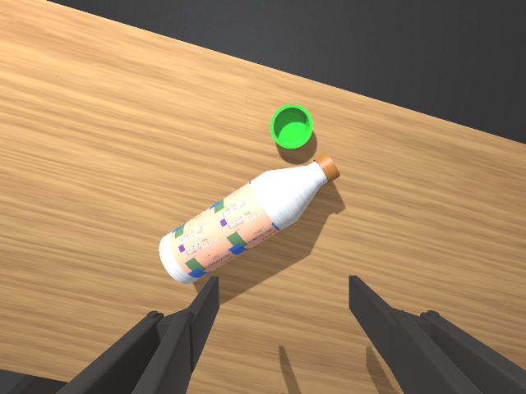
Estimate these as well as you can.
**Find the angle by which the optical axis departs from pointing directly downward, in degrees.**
14

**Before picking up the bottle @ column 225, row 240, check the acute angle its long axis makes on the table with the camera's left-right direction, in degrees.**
33

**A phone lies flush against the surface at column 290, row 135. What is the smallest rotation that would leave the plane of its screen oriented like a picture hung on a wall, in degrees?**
90

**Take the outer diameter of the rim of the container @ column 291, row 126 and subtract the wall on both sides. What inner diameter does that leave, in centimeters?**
3.9

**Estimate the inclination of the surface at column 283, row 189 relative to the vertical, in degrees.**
57

